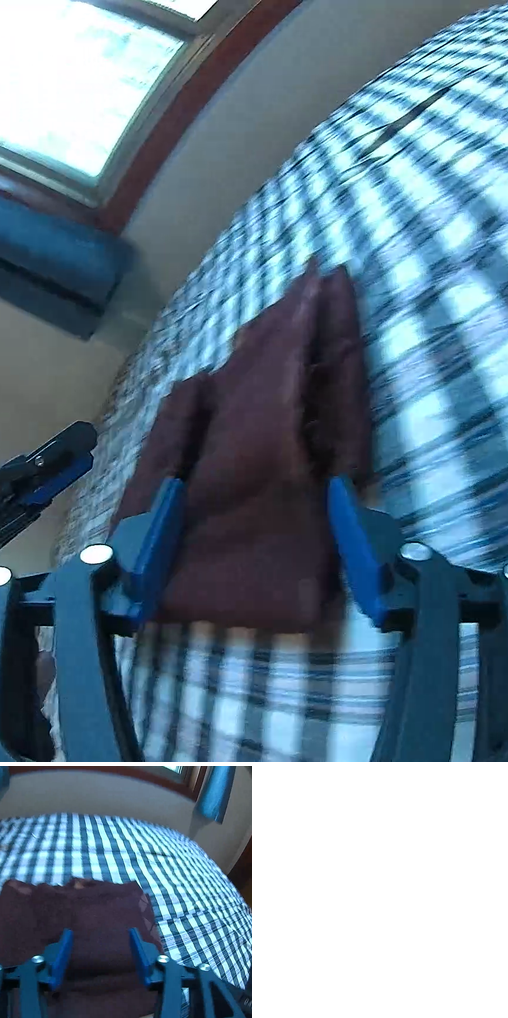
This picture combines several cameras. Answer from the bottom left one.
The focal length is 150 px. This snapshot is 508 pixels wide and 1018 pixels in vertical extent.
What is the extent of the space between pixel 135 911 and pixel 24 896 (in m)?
0.21

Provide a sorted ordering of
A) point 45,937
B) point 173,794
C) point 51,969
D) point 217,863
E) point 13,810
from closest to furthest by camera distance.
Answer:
point 51,969, point 45,937, point 13,810, point 173,794, point 217,863

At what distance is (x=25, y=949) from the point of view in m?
0.16

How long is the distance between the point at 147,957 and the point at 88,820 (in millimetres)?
550

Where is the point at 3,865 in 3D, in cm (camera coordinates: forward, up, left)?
(26.6, 7.2, 30.7)

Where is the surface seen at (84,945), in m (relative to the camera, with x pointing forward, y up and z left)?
(0.182, -0.074, 0.054)

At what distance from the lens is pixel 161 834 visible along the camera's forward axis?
2.050ft

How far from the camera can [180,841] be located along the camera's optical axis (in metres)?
0.66

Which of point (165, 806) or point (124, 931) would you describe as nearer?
point (124, 931)

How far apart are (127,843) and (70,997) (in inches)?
17.23

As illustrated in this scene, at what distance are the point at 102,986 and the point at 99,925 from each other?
0.10 m

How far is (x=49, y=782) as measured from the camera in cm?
47.5

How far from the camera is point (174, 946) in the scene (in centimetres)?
25.4

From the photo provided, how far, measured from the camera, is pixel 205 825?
3.350 ft

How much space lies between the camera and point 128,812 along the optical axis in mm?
752

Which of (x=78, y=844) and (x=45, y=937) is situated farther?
(x=78, y=844)

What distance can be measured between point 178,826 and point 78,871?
2.993 ft

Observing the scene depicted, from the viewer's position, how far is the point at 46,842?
358 millimetres

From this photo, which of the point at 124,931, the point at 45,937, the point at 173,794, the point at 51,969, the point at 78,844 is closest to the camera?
the point at 51,969

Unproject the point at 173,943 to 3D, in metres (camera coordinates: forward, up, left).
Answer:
(0.258, -0.098, -0.093)

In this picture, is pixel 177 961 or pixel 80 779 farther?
pixel 80 779

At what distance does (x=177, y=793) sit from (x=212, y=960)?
951 mm

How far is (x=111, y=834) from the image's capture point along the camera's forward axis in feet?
1.55
